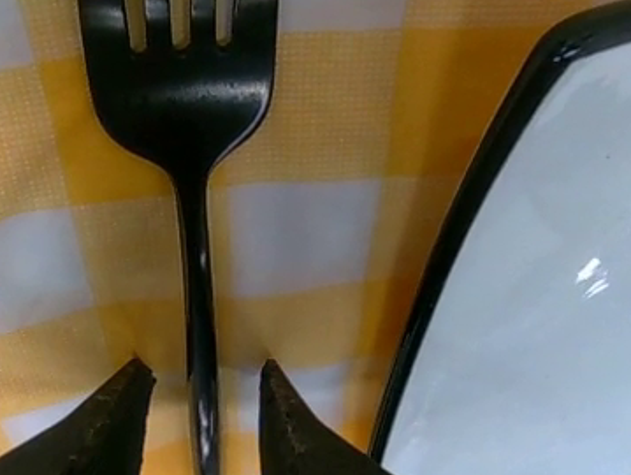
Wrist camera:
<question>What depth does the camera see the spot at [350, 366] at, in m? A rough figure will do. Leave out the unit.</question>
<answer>0.16</answer>
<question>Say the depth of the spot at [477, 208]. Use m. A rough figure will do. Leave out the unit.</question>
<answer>0.11</answer>
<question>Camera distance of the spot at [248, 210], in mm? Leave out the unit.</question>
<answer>119</answer>
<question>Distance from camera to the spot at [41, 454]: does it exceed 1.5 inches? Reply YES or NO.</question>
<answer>YES</answer>
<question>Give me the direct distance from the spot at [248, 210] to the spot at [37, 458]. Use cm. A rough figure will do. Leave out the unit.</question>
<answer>5</answer>
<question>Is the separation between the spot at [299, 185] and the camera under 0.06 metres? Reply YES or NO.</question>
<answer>NO</answer>
